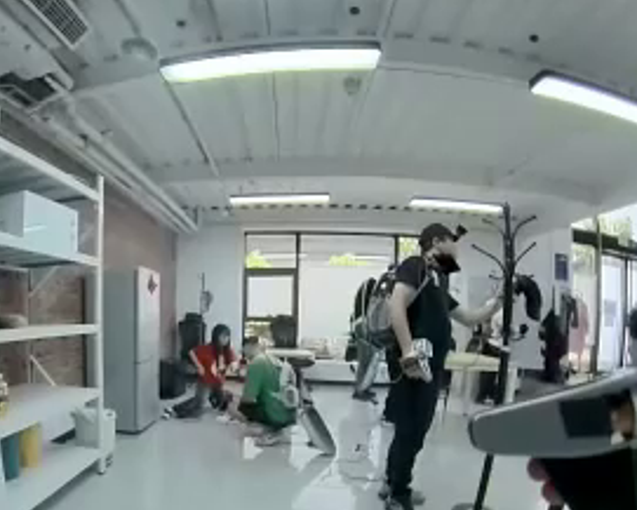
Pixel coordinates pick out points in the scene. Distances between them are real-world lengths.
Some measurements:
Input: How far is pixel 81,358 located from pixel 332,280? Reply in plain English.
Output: About 3.9 meters.
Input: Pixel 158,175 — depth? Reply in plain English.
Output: 4.0 meters or so.
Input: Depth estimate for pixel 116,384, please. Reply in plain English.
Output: It's roughly 2.5 meters from the lens.
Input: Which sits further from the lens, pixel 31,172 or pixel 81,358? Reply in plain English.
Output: That's pixel 81,358.
